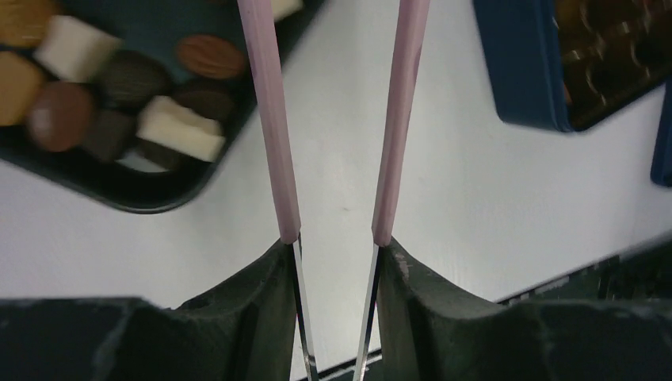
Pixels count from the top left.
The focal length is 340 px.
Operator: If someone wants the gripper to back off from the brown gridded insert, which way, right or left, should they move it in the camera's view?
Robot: left
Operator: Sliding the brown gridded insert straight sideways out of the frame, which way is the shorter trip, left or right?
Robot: right
